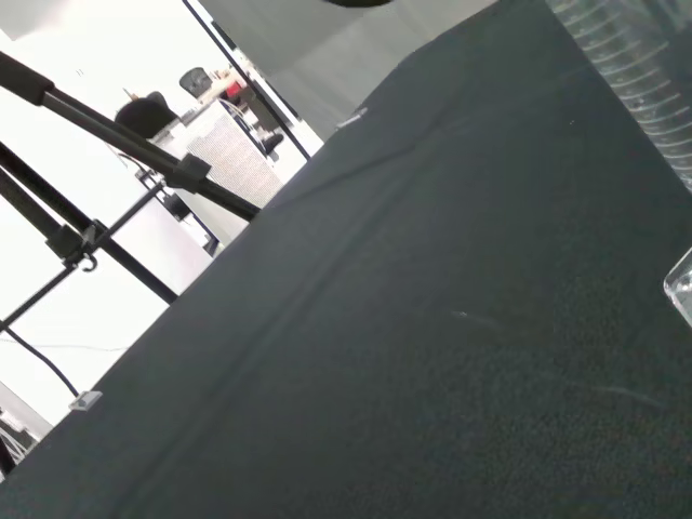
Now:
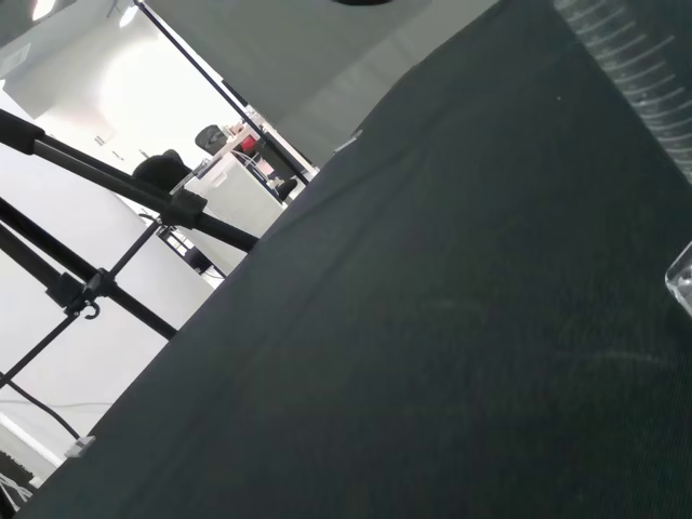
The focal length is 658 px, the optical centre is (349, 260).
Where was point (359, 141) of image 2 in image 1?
[364, 120]
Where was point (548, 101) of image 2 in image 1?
[561, 120]
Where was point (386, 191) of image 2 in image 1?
[396, 184]
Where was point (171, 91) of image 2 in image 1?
[159, 29]
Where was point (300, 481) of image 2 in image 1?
[324, 465]
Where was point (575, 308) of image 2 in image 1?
[583, 340]
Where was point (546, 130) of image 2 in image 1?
[558, 152]
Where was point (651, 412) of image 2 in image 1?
[646, 446]
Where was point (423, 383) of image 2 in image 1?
[440, 389]
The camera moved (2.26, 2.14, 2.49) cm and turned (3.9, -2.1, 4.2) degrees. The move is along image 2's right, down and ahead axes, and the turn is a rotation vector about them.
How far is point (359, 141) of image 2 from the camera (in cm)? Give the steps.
Same point in image 1: (364, 120)
Lens distortion: small
With the camera's turn undone = (364, 120) rotated by (-3.9, 2.1, -4.2) degrees = (379, 164)
Disparity in y = 164 − 141 = 23 px
Pixels from centre = 164 − 260 = -96 px
Depth = (focal length × move down − pixels from centre × move ahead) / disparity = (658 × 2.14 − (-96) × 2.49) / 23 = (1408.12 − (-239.04)) / 23 = 1647.16 / 23 = 71.6 cm
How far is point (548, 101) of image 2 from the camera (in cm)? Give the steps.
Same point in image 1: (561, 120)
Lens distortion: small
With the camera's turn undone = (561, 120) rotated by (-3.9, 2.1, -4.2) degrees = (576, 149)
Disparity in y = 149 − 101 = 48 px
Pixels from centre = 149 − 260 = -111 px
Depth = (focal length × move down − pixels from centre × move ahead) / disparity = (658 × 2.14 − (-111) × 2.49) / 48 = (1408.12 − (-276.39)) / 48 = 1684.51 / 48 = 35.1 cm
